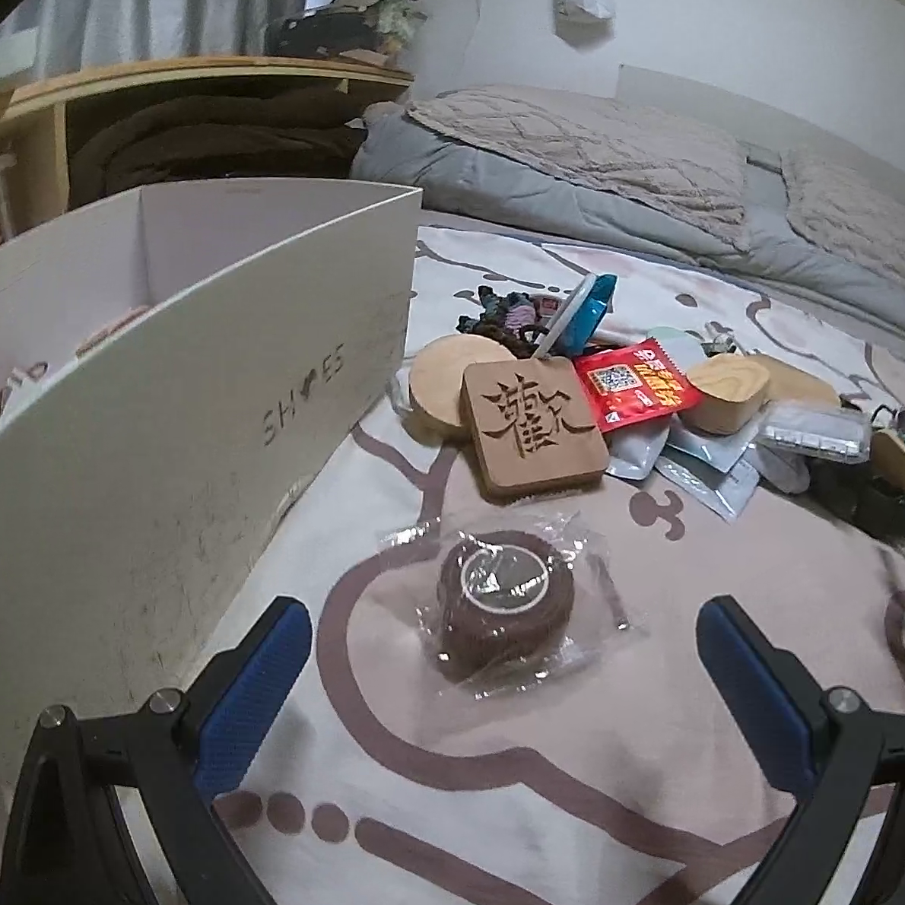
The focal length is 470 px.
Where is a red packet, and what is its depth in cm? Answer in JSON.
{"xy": [633, 385], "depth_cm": 25.4}
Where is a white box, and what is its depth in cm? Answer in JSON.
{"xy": [198, 446], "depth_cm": 11.6}
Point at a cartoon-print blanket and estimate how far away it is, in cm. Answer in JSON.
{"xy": [608, 800], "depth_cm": 11.4}
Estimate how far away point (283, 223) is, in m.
0.251
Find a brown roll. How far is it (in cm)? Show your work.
Location: (506, 591)
Edge pixels: (442, 615), (570, 570)
Span in the image = sqrt((570 - 442)^2 + (615 - 570)^2) = 136 px
Real span: about 4.5 cm
Depth = focal length * real span / span in the image = 470 * 4.5 / 136 = 15.6 cm
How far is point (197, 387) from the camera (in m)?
0.109
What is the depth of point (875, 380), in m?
0.412
